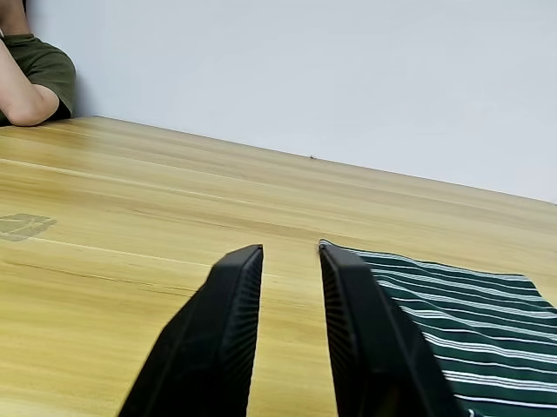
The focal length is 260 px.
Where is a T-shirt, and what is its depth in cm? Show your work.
Position in the image: (47, 67)
Endpoints: (27, 35), (73, 110)
Apparent size = √((73 − 27)² + (110 − 35)²) = 88 px
True size ≈ 20.7 cm
Depth = focal length × true size / apparent size = 260 × 20.7 / 88 = 61.2 cm
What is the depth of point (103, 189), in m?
0.367
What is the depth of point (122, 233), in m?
0.288
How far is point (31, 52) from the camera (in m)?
0.610
